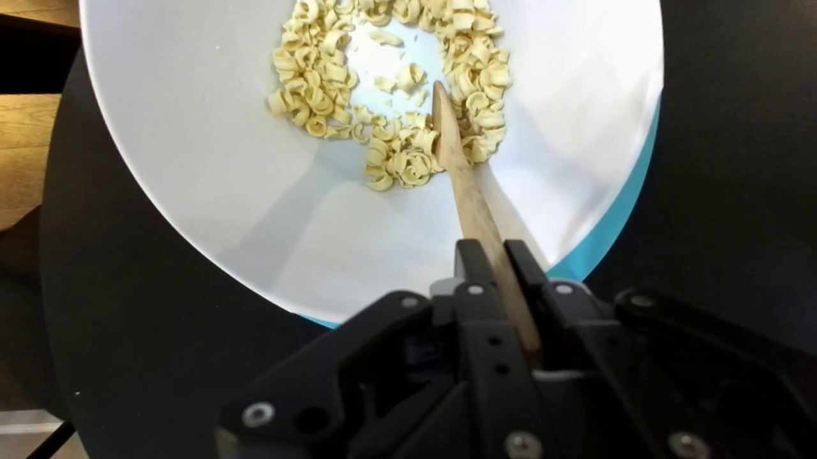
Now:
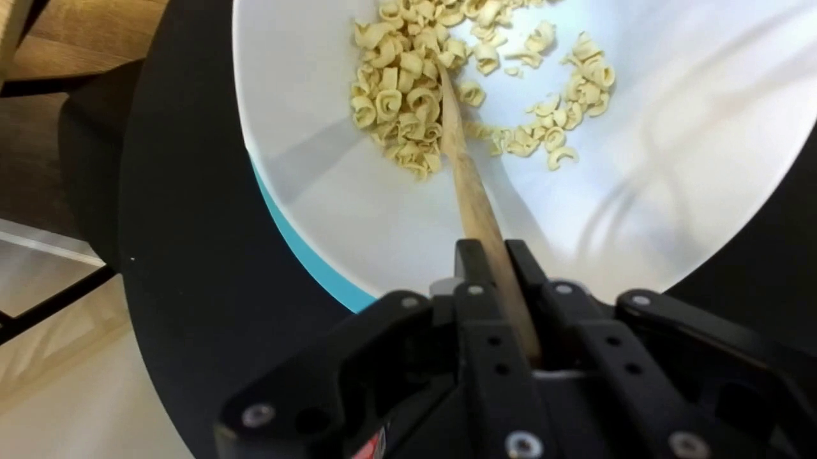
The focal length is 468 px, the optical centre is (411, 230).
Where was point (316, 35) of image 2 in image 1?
[198, 100]
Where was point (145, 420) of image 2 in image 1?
out of view
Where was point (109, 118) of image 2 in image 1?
[33, 264]
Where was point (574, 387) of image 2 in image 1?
on the gripper
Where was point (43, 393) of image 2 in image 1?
out of view
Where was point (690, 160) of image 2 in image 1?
[575, 113]
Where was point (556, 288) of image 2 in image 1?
on the gripper
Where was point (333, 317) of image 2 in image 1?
hidden
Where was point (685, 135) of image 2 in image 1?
[564, 93]
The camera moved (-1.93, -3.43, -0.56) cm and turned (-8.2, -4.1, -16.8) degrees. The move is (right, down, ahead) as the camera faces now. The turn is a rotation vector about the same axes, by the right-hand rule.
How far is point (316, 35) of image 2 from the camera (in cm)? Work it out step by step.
In image 1: (198, 100)
Lens distortion: small
Corrected for the turn = (198, 100) rotated by (8.2, 4.1, 16.8) degrees = (283, -25)
Shift in y = -25 - 35 = -60 px
Pixels from centre = -25 - 230 = -255 px
Depth = (focal length * move down - pixels from centre * move ahead) / shift = (468 * (-3.43) - (-255) * (-0.56)) / (-60) = (-1605.24 - 142.8) / (-60) = -1748.04 / (-60) = 29.1 cm
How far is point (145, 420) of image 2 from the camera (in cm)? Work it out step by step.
In image 1: out of view, so can't triangulate
Depth by eye ≈ 106.4 cm
